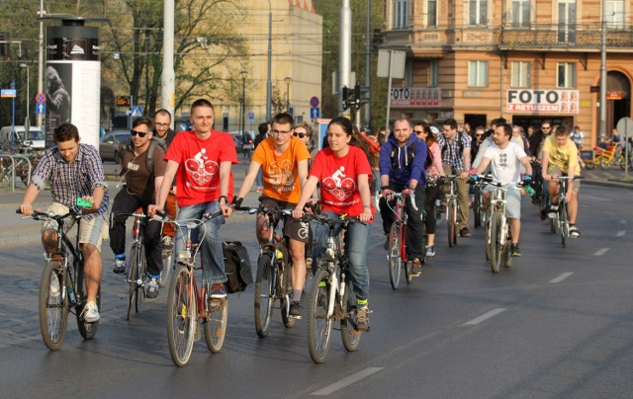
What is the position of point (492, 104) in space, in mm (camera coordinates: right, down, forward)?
(8463, -4601, 64062)

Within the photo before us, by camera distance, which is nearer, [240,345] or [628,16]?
[240,345]

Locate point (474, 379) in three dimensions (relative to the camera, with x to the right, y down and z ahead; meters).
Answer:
(1.04, 1.19, 8.76)

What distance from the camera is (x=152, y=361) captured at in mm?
9492

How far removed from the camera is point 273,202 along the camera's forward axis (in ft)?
37.9

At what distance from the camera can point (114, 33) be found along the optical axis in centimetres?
6191

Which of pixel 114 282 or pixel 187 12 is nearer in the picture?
pixel 114 282

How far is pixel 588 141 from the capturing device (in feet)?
212

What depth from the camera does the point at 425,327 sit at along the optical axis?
11.3 m

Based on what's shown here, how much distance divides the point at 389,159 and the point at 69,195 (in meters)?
5.16

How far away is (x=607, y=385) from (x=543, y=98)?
5610 centimetres

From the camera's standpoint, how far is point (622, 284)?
1470 cm

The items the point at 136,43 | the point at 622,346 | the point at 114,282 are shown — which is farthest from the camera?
the point at 136,43

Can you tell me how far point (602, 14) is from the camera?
210 ft

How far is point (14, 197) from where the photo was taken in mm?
28031

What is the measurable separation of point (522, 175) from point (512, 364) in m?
9.24

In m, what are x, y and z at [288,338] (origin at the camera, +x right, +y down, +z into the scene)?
(-0.23, 1.12, 10.66)

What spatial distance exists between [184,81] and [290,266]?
58.4m

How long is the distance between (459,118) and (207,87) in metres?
13.0

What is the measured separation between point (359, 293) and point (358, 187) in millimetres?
845

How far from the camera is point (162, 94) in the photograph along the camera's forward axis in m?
25.6

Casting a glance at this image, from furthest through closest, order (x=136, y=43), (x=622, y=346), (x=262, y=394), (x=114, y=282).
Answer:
(x=136, y=43), (x=114, y=282), (x=622, y=346), (x=262, y=394)
